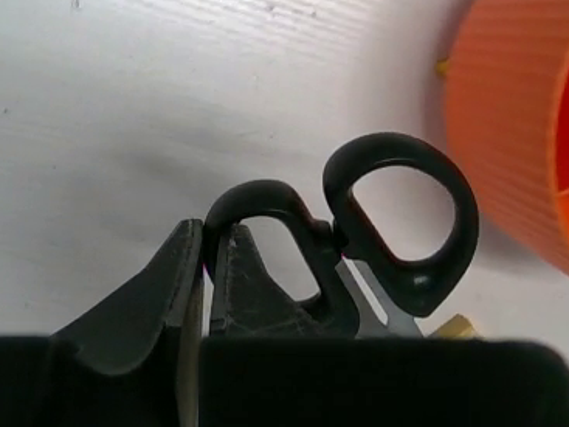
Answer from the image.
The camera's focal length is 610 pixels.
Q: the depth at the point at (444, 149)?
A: 0.285 m.
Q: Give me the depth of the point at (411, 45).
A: 0.266 m.
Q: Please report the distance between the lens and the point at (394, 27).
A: 0.262 m.
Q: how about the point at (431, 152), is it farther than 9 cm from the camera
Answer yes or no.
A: Yes.
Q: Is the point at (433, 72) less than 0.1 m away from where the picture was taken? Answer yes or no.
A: No.
